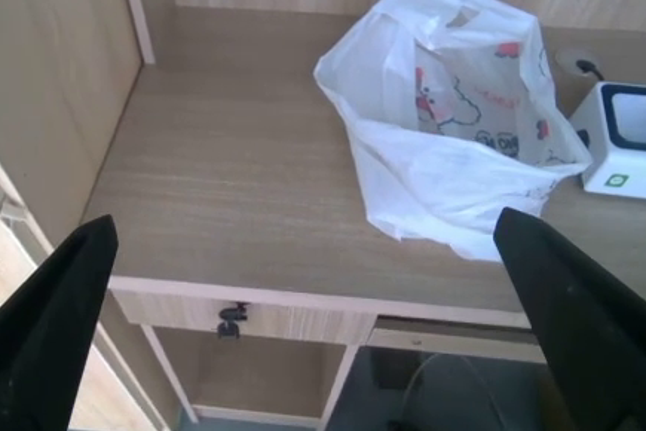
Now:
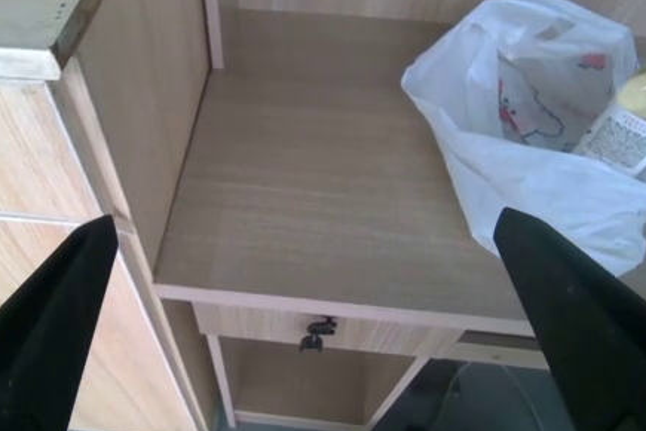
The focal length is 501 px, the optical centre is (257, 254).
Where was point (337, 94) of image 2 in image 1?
[264, 87]
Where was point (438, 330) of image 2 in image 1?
[352, 315]
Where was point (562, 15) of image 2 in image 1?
[465, 4]
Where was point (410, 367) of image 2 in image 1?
[344, 356]
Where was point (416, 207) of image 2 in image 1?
[328, 194]
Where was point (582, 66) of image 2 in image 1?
[499, 55]
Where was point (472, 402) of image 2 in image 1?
[434, 394]
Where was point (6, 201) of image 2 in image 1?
out of view
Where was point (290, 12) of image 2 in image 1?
[226, 9]
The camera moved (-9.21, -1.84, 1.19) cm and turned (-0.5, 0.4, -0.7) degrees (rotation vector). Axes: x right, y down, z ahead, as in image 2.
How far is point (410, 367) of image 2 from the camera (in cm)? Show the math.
Match in image 1: (344, 356)
Lens distortion: small
Without the rotation = (344, 356) rotated by (0.5, -0.4, 0.7) degrees = (339, 352)
Disparity in x = 339 - 410 = -71 px
Pixels from centre = 339 - 257 = 82 px
Depth = (focal length * move right - pixels from centre * move ahead) / disparity = (501 * (-9.21) - 82 * 1.19) / (-71) = (-4614.21 - 97.58) / (-71) = -4711.79 / (-71) = 66.4 cm
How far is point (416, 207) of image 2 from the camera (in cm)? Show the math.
Match in image 1: (328, 194)
Lens distortion: small
Without the rotation = (328, 194) rotated by (0.5, -0.4, 0.7) degrees = (325, 190)
Disparity in x = 325 - 416 = -91 px
Pixels from centre = 325 - 257 = 68 px
Depth = (focal length * move right - pixels from centre * move ahead) / disparity = (501 * (-9.21) - 68 * 1.19) / (-91) = (-4614.21 - 80.92) / (-91) = -4695.13 / (-91) = 51.6 cm
